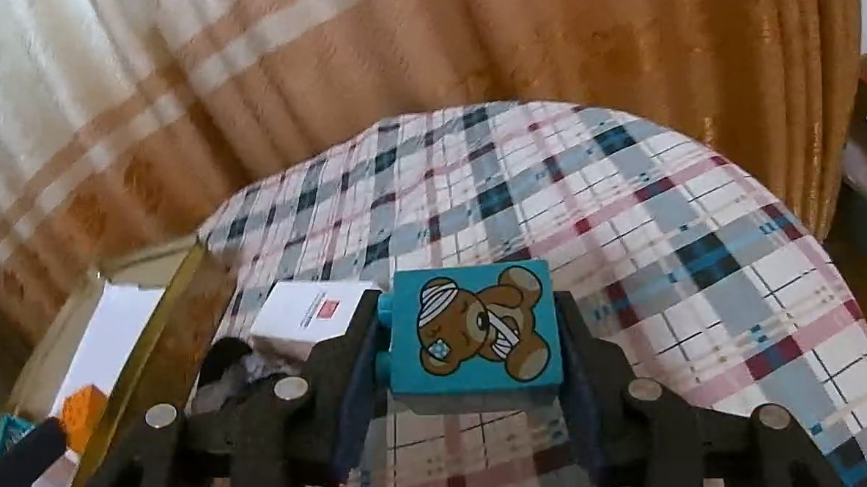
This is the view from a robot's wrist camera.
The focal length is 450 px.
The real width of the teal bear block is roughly 3.8 cm.
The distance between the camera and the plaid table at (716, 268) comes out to 16.3 cm.
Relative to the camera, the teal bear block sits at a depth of 9.8 cm.
